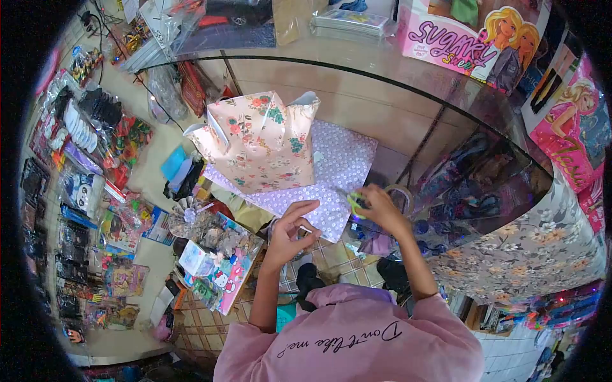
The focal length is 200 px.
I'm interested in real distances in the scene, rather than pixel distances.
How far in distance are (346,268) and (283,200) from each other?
3.466 ft

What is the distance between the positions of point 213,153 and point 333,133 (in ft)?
1.209

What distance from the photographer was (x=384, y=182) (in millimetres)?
753

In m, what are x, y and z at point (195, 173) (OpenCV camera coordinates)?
(-0.782, -0.098, 1.067)

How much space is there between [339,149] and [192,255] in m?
0.893

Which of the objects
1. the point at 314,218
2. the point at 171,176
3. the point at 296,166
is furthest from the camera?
the point at 171,176

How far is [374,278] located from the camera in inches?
53.05

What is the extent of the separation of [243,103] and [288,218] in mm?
215

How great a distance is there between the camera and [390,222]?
1.188ft

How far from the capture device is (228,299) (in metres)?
0.855

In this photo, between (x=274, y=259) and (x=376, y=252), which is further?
(x=376, y=252)

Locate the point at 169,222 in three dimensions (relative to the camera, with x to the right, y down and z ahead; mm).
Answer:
(-697, 155, 711)

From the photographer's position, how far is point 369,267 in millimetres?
1377

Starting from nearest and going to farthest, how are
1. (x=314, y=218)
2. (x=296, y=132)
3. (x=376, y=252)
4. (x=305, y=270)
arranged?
(x=296, y=132), (x=314, y=218), (x=376, y=252), (x=305, y=270)

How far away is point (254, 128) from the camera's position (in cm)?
32.9

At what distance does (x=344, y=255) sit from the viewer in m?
1.439

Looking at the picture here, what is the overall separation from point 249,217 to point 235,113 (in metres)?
0.825

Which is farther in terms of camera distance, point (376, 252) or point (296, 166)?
point (376, 252)

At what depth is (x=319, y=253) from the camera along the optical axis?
142.2 centimetres

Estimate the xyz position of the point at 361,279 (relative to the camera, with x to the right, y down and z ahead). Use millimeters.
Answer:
(322, 680, 1349)

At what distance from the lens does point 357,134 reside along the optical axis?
0.583m

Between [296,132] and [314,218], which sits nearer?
[296,132]

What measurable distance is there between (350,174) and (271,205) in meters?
0.236
